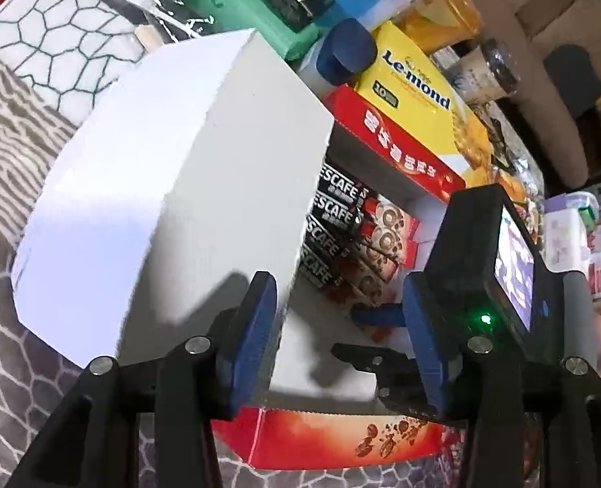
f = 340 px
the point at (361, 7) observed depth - 24.3 cm
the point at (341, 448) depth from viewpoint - 16.8 cm
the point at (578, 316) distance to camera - 14.8 cm
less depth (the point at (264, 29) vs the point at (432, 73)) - the point at (264, 29)
